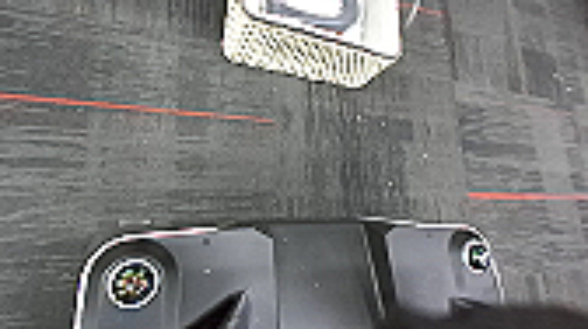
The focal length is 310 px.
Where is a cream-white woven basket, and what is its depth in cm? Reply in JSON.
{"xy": [271, 47], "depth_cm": 70.8}
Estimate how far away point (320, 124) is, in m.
0.83
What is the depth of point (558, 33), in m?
1.36
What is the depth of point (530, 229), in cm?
104.5
